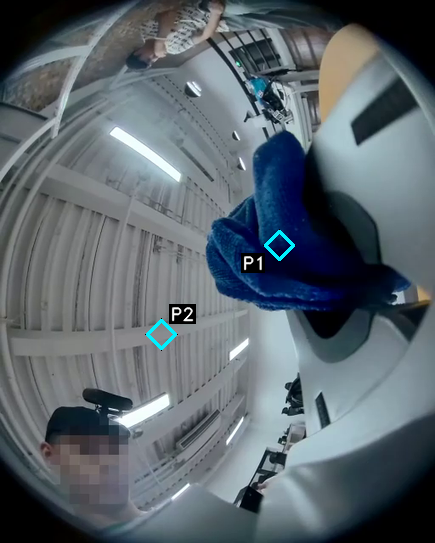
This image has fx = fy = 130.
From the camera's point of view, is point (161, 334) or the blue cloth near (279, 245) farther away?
point (161, 334)
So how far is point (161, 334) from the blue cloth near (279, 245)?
roughly 1.87 m
